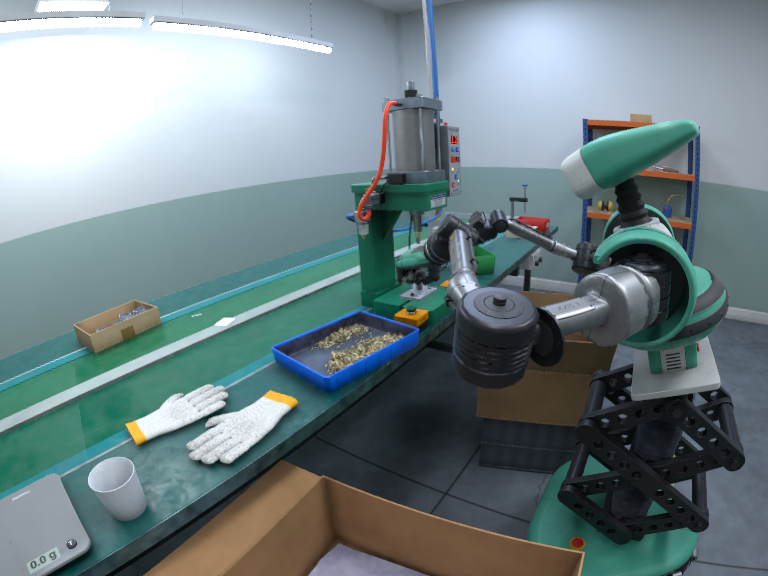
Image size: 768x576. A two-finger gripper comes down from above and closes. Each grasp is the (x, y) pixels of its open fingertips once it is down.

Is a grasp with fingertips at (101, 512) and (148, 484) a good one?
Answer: Yes

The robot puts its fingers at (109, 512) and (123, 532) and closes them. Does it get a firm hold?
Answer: No

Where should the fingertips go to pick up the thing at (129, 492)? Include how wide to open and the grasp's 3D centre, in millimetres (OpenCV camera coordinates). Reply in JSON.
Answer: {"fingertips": [[102, 511], [148, 487]], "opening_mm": 84, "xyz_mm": [-371, 303, 431]}

